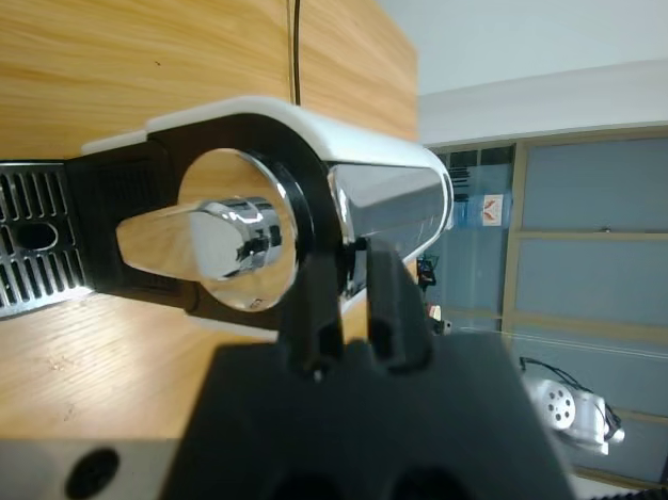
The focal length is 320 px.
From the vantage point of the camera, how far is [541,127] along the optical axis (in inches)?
60.62

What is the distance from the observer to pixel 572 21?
4.559 feet

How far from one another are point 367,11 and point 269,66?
34.3 centimetres

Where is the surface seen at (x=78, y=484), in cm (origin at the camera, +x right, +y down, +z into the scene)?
(-18.8, 17.2, 22.0)

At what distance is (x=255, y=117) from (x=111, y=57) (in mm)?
199

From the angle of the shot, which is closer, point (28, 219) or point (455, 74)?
point (28, 219)

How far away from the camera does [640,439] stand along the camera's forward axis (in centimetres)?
164.9

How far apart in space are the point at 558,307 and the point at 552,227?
465 mm

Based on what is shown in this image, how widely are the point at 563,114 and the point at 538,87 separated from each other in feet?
0.574

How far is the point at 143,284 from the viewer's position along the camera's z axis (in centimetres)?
18.4

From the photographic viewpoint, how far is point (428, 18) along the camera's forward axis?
5.409 feet

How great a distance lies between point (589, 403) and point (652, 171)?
1802 millimetres

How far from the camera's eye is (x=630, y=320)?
1.628 m

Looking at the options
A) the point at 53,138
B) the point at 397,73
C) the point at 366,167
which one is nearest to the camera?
the point at 366,167

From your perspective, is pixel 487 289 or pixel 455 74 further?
pixel 487 289

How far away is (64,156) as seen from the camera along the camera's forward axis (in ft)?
0.706

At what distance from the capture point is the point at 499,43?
153.6 cm

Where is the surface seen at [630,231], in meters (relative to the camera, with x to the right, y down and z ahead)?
(1.551, -0.097, 1.599)

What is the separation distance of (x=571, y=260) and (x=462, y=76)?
3.797 feet

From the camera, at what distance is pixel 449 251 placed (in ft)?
6.543

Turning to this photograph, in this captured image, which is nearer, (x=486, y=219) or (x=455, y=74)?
(x=455, y=74)

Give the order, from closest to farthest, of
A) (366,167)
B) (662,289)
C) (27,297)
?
1. (366,167)
2. (27,297)
3. (662,289)

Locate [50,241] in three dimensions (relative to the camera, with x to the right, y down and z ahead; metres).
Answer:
(-0.166, -0.005, 0.189)
